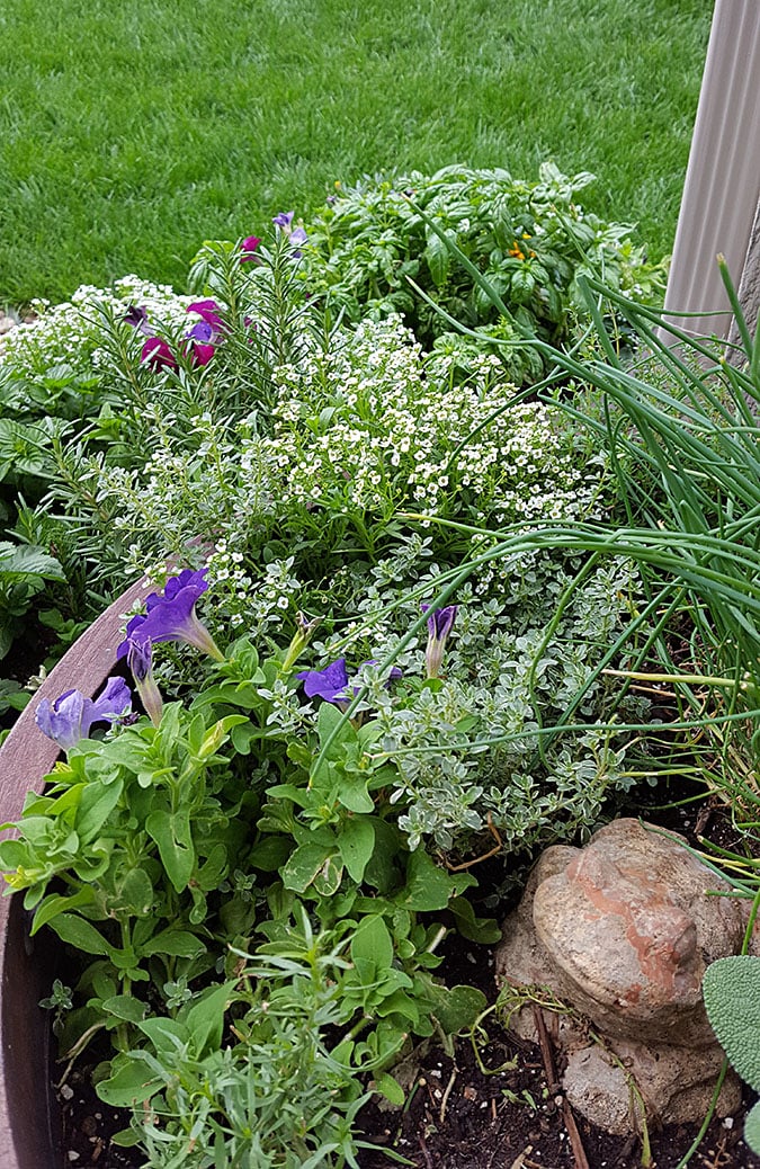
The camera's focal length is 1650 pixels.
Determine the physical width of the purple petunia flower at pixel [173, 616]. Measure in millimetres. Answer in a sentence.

A grasp on the purple petunia flower at pixel [173, 616] requires a jaw opening of about 62 mm.

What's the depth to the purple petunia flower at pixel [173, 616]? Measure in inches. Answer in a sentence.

The purple petunia flower at pixel [173, 616] lies at roughly 35.4 in from the camera.

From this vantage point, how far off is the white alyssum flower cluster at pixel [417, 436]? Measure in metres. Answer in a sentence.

In camera coordinates, the white alyssum flower cluster at pixel [417, 436] has a depth of 1.012 m.

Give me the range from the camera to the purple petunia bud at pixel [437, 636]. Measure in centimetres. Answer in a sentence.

The purple petunia bud at pixel [437, 636] is at a depth of 88.0 cm.

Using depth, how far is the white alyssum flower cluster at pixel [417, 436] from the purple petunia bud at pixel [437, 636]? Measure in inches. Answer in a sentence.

Between the white alyssum flower cluster at pixel [417, 436] and the purple petunia bud at pixel [437, 636], the distance is 7.0 in.

